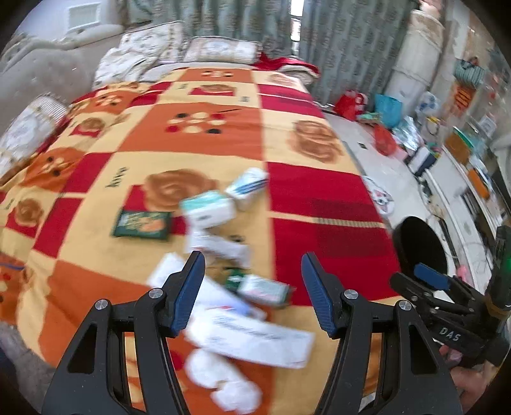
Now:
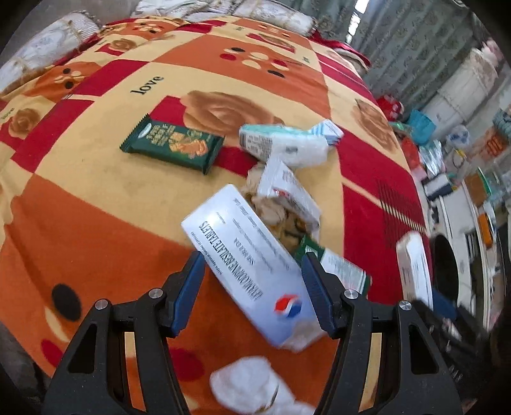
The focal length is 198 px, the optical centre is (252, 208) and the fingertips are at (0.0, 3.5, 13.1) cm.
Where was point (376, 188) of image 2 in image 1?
[309, 208]
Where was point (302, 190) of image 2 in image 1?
[220, 241]
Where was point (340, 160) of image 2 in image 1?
[270, 196]
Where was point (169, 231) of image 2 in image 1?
[150, 281]
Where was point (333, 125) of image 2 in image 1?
[256, 170]
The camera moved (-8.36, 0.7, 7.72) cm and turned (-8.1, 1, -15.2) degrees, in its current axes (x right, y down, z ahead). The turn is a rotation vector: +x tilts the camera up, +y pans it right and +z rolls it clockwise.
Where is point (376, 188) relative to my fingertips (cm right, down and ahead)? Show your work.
Match in image 1: (309, 208)
Lens distortion: too large to triangulate
Depth ≈ 23.7 cm
Right of the camera ≈ 17.3 cm
Down from the camera ≈ -2.8 cm
From the fingertips = (right, down, depth) - fingertips = (17.3, -2.8, 23.7) - (0.0, 3.5, 13.1) = (17.3, -6.3, 10.6) cm
Would the fingertips close on that exact spot? no
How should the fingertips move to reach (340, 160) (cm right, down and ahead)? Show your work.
Match in image 1: (270, 196)
Lens distortion: too large to triangulate
Depth ≈ 23.6 cm
Right of the camera ≈ 11.6 cm
Down from the camera ≈ -6.4 cm
From the fingertips = (right, down, depth) - fingertips = (11.6, -6.4, 23.6) - (0.0, 3.5, 13.1) = (11.6, -9.9, 10.5) cm
Would the fingertips close on that exact spot? no
